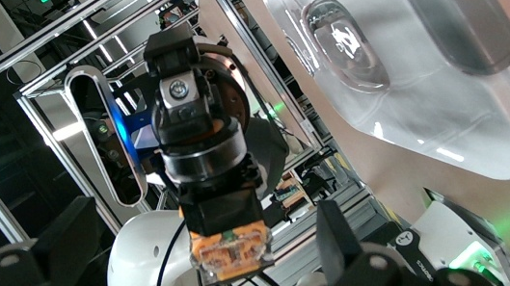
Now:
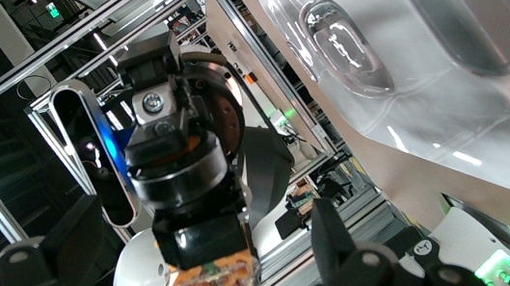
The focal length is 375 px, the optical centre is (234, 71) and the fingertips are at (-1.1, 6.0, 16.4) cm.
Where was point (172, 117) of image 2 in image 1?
[195, 103]
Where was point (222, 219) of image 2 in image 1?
[242, 193]
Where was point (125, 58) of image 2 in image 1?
[151, 48]
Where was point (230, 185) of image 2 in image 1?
[248, 164]
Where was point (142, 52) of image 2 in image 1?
[167, 43]
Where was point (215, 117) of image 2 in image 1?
[224, 105]
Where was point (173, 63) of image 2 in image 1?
[195, 53]
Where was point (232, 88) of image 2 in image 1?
[237, 79]
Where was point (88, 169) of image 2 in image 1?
[100, 151]
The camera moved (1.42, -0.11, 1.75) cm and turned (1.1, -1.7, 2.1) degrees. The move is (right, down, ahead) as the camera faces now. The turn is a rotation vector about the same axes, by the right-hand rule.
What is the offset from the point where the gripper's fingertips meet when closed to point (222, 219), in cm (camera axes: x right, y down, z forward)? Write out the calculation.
Same point in image 1: (242, 193)
Lens distortion: small
Corrected for the turn = (242, 193) rotated by (-1.1, 1.7, -2.1) degrees = (258, 201)
Shift in x = 258 - 222 = 36 px
Pixels from centre = 258 - 234 = 24 px
Depth = (focal length * move right - pixels from centre * move ahead) / shift = (375 * 1.42 - 24 * 1.75) / 36 = (532.5 - 42) / 36 = 490.5 / 36 = 13.6 cm
Right of the camera = (x - centre x) * depth / focal length = (222 - 234) * 13.6 / 375 = -0.4 cm
Down from the camera = (y - centre y) * depth / focal length = (219 - 71) * 13.6 / 375 = 5.4 cm
From the fingertips = (right, down, depth) - fingertips = (-0.4, 5.4, 13.6) - (-1.1, 6.0, 16.4) = (0.7, -0.6, -2.8) cm
Would closing now pinch that exact spot? maybe
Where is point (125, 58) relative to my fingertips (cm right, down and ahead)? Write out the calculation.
Same point in image 1: (151, 48)
Lens distortion: small
Corrected for the turn = (151, 48) rotated by (-1.1, 1.7, -2.1) degrees = (162, 58)
Shift in x = 162 - 125 = 37 px
Pixels from centre = 162 - 234 = -72 px
Depth = (focal length * move right - pixels from centre * move ahead) / shift = (375 * 1.42 - (-72) * 1.75) / 37 = (532.5 - (-126)) / 37 = 658.5 / 37 = 17.8 cm
Right of the camera = (x - centre x) * depth / focal length = (125 - 234) * 17.8 / 375 = -5.2 cm
Down from the camera = (y - centre y) * depth / focal length = (58 - 71) * 17.8 / 375 = -0.6 cm
From the fingertips = (right, down, depth) - fingertips = (-5.2, -0.6, 17.8) - (-1.1, 6.0, 16.4) = (-4.1, -6.6, 1.4) cm
Would closing now pinch that exact spot? no
